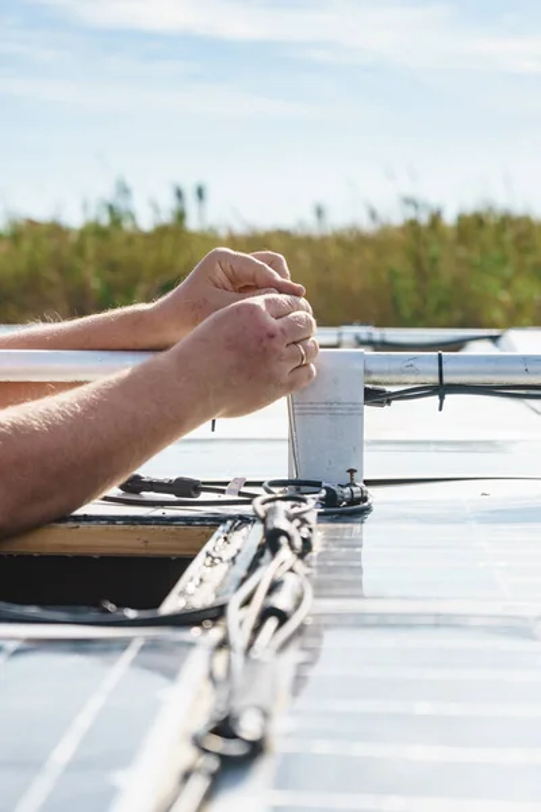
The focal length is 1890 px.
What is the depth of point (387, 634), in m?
1.23
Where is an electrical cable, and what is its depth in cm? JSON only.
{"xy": [272, 486], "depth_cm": 156.4}
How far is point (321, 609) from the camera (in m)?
1.26
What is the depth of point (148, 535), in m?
1.50
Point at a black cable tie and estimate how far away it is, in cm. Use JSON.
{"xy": [441, 382], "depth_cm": 163.2}
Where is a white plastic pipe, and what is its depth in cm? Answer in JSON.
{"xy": [329, 420], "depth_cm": 161.3}
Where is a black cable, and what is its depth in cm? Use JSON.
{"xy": [425, 344], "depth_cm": 259.1}
